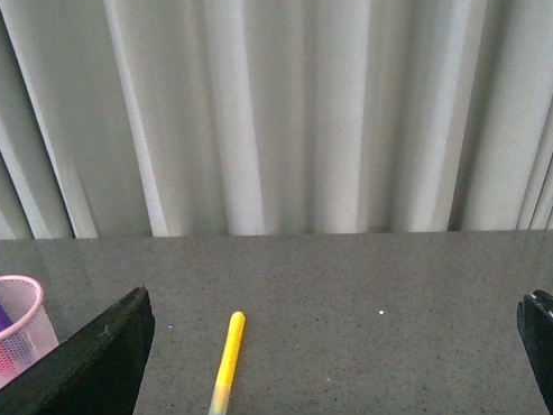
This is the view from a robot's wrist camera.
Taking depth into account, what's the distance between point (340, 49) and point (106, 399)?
Approximately 20.8in
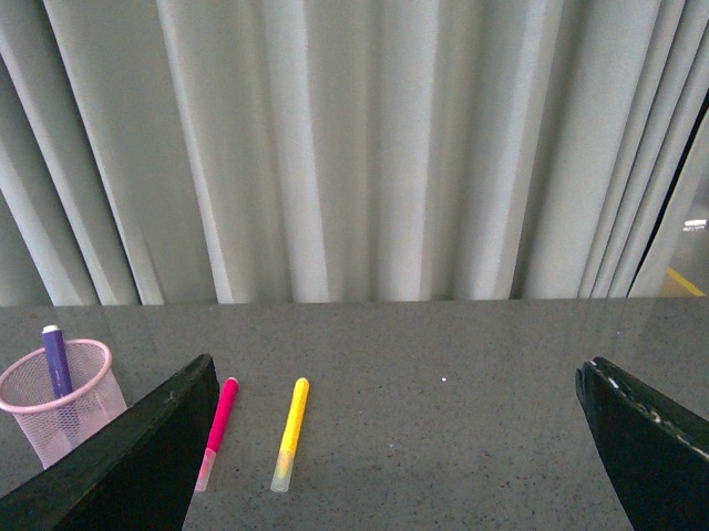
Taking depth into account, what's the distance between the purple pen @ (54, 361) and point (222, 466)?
Approximately 6.9in
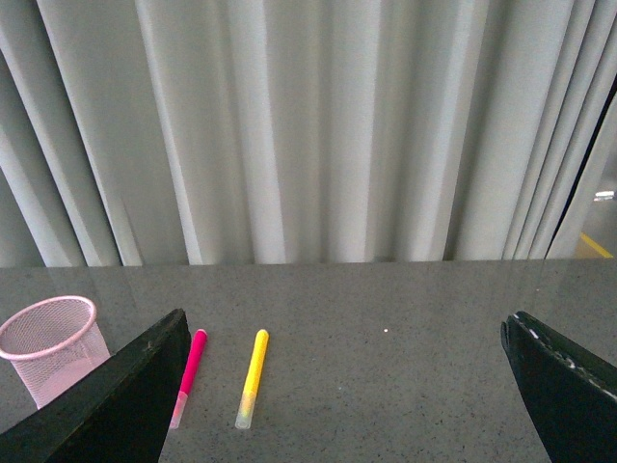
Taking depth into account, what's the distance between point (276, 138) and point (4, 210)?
Approximately 18.9in
